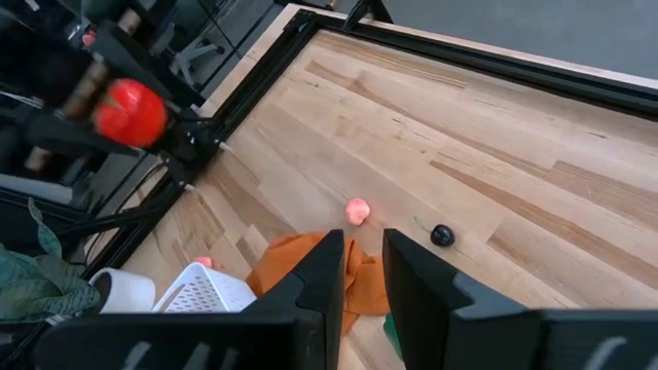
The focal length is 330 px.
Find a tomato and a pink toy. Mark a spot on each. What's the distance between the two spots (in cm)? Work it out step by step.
Tomato: at (131, 109), depth ≈ 27.1 cm
Pink toy: at (357, 209), depth ≈ 41.8 cm
Offset across the image ≈ 21.6 cm
Depth offset = 41.8 - 27.1 = 14.7 cm
Distance = sqrt(offset across the image^2 + depth offset^2) = sqrt(21.6^2 + 14.7^2) = 26.1 cm
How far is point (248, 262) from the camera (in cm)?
49.7
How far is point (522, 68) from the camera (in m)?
0.40
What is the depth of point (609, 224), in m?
0.30
